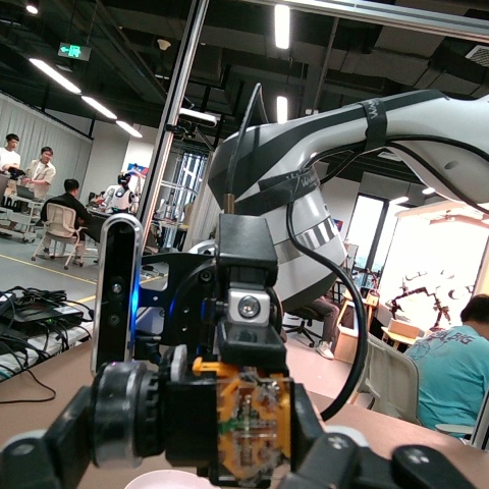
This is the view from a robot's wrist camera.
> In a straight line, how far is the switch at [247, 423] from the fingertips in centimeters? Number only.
3.9
